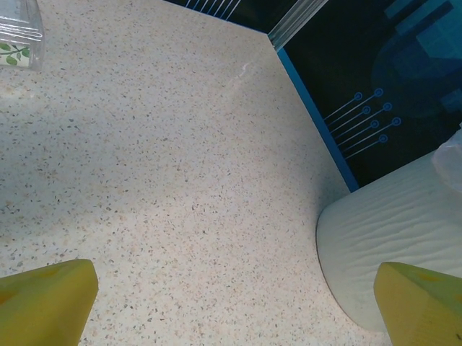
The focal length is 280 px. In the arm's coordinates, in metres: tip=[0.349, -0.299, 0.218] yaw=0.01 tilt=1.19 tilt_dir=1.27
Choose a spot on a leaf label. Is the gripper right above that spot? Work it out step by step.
Leaf label: pixel (13, 55)
Spot straight below the gripper: (85, 327)
Error right in the image: about -0.136 m
Error up in the image: about 0.211 m
Image right, in the arm's axes = (cos(yaw), sin(yaw)) = (cos(0.01), sin(0.01)) = (1.000, 0.010)
Image up, in the arm's axes = (-sin(yaw), cos(yaw)) = (-0.010, 1.000)
Move = error right * image right + error up * image up = -0.136 * (1.000, 0.010) + 0.211 * (-0.010, 1.000) = (-0.138, 0.210) m
Target = tip + move = (0.349, -0.299) + (-0.138, 0.210) = (0.211, -0.089) m
Length of the move = sqrt((-0.138)^2 + 0.210^2) = 0.251 m
Lined up (within 0.02 m)? 0.251 >= 0.02, so no
